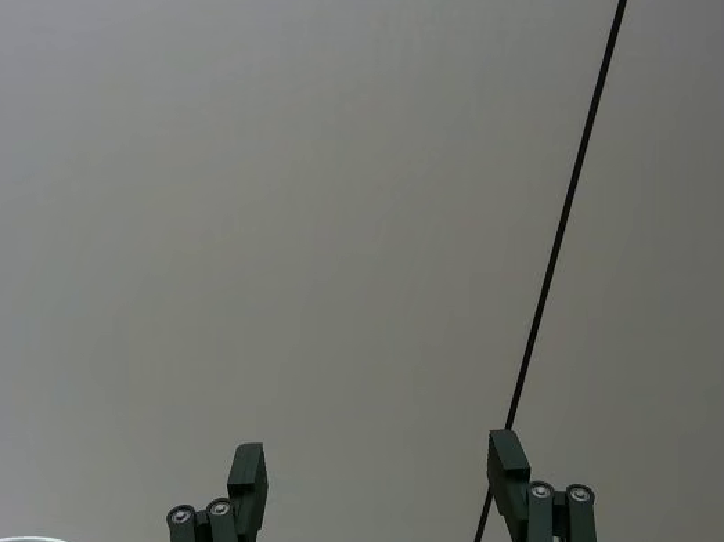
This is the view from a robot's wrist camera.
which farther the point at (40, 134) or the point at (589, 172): point at (40, 134)
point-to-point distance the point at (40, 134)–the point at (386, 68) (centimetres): 23.0
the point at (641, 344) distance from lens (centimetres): 29.7
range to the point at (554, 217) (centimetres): 29.9
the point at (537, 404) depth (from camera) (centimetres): 31.5
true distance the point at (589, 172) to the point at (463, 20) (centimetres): 10.5
